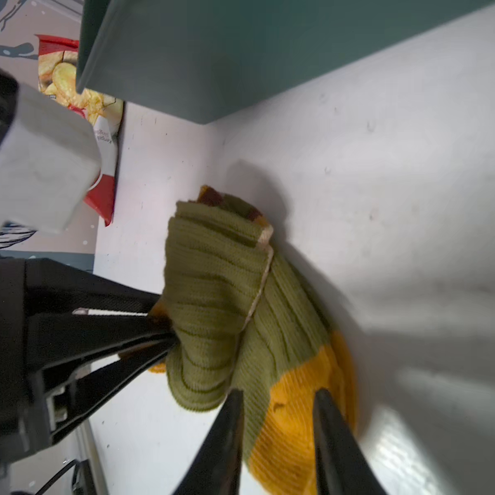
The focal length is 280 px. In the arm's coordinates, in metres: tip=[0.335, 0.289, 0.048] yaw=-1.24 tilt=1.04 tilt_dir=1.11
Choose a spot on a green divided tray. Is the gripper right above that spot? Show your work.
Green divided tray: at (192, 59)
Going straight down, the gripper lands at: (334, 383)
Offset right in the image ≈ -0.022 m
Offset up in the image ≈ 0.127 m
Image right, in the arm's axes = (cos(yaw), sin(yaw)) = (cos(-1.24), sin(-1.24)) = (0.325, -0.946)
Image up, in the arm's axes = (-sin(yaw), cos(yaw)) = (0.946, 0.325)
Move = offset right × image right + offset up × image up = -0.022 × (0.325, -0.946) + 0.127 × (0.946, 0.325) = (0.113, 0.062) m
Target = tip + move = (0.335, 0.289) + (0.113, 0.062) = (0.448, 0.351) m
Distance to move = √(0.113² + 0.062²) = 0.129 m
Lined up (within 0.02 m)? 0.129 ≥ 0.02, so no
